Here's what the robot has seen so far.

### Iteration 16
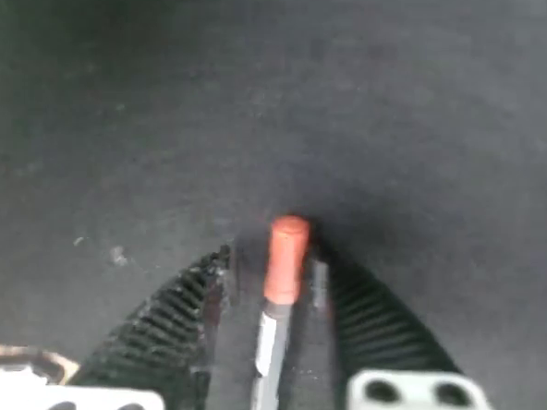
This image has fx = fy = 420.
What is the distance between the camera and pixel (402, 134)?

0.098 meters


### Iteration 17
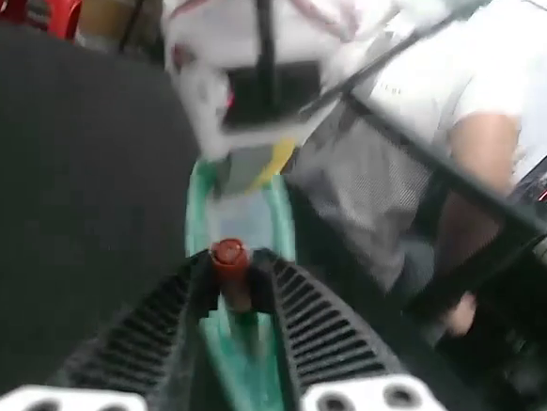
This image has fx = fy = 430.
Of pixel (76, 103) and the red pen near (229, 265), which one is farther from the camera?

Pixel (76, 103)

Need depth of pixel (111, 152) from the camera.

0.445 meters

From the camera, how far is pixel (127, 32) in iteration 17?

2.253 meters

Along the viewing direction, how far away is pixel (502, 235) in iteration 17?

0.534 meters

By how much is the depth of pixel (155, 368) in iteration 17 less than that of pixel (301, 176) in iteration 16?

0.023 meters

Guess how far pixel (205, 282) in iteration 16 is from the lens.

0.110 meters

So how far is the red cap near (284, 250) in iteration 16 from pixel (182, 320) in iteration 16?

0.034 meters

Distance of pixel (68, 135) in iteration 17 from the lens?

0.428 meters

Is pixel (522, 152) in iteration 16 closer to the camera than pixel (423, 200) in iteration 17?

Yep

